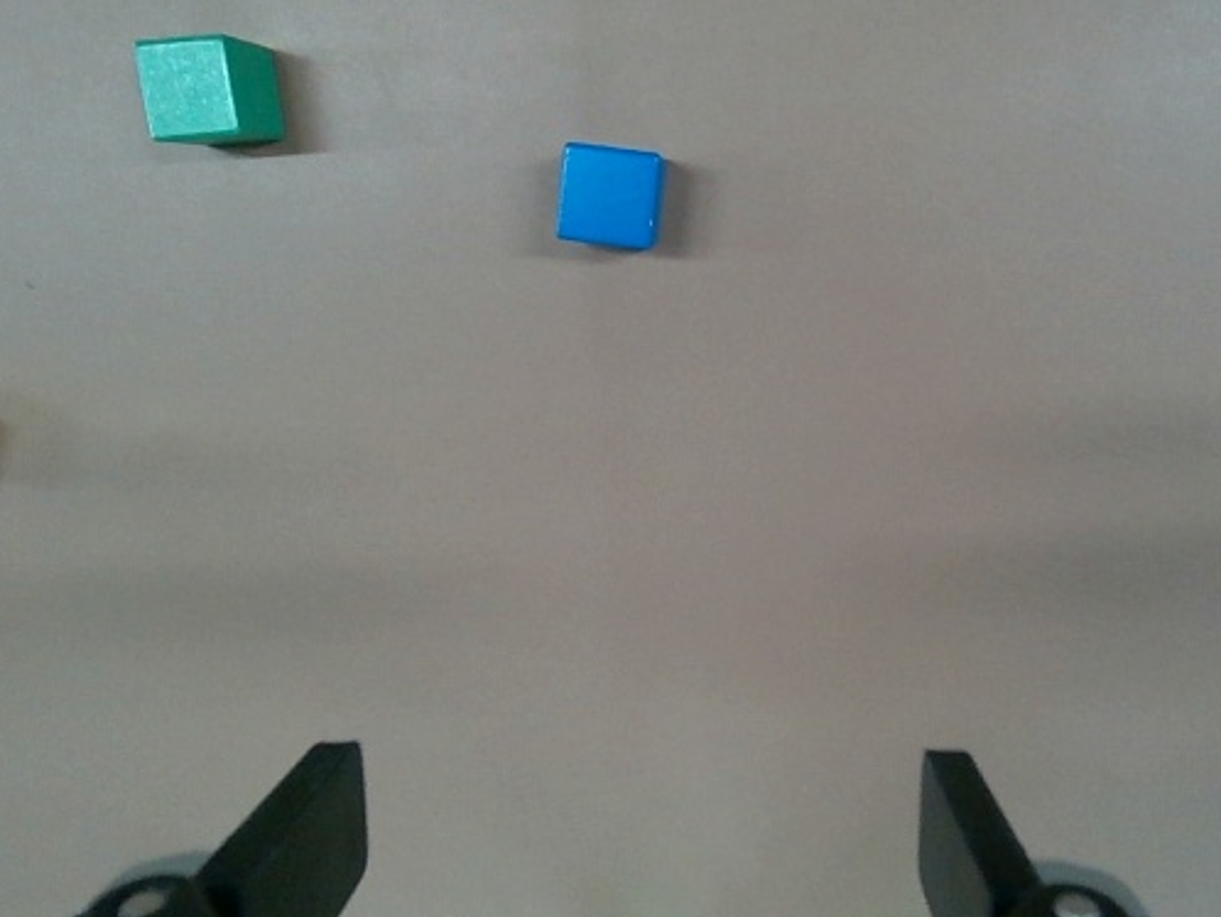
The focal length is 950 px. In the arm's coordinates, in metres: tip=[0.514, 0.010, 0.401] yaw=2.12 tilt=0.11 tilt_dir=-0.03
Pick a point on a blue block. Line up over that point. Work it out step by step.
Blue block: at (614, 190)
Spot straight below the gripper: (729, 387)
Offset right in the picture ≈ -0.057 m
Offset up in the picture ≈ 0.114 m
Picture right, in the arm's axes = (cos(yaw), sin(yaw)) = (cos(2.12), sin(2.12)) = (-0.522, 0.853)
Picture up, in the arm's axes = (-sin(yaw), cos(yaw)) = (-0.853, -0.522)
Move = offset right · picture right + offset up · picture up = -0.057 · (-0.522, 0.853) + 0.114 · (-0.853, -0.522) = (-0.067, -0.108) m
New position = tip + move = (0.514, 0.010) + (-0.067, -0.108) = (0.447, -0.098) m
Distance to move = √((-0.067)² + (-0.108)²) = 0.127 m
Lined up already (within 0.02 m)? 0.127 ≥ 0.02, so no
